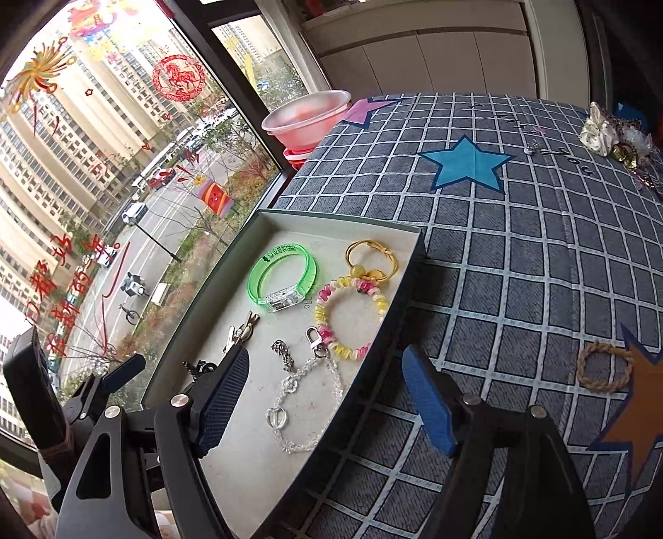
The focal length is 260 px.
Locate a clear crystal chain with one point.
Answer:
[305, 402]

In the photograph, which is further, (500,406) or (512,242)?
(512,242)

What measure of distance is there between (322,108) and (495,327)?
1.212m

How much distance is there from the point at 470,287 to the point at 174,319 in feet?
3.257

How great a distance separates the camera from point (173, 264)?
0.838m

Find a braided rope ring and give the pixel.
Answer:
(605, 365)

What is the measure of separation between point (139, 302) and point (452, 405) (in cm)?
96.7

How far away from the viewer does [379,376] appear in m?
0.181

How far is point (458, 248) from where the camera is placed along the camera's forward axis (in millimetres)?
206

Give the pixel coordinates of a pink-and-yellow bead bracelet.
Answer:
(350,317)

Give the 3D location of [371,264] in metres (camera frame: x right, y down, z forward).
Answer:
(0.043, -0.017, 0.232)

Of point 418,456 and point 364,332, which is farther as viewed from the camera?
point 364,332

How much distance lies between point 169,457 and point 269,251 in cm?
24.9

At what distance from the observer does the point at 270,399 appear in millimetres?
201

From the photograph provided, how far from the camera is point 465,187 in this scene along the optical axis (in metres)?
0.237

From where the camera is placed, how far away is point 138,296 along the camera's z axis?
28.67 inches

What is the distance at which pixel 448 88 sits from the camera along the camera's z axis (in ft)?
2.960

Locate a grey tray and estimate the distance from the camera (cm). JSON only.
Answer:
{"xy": [265, 220], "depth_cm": 31.6}

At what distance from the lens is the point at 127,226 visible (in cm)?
65.6

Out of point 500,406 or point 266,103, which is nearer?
point 500,406

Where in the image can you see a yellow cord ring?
(371, 259)

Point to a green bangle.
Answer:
[286, 274]

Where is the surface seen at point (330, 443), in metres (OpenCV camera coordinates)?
(0.004, 0.110, 0.151)
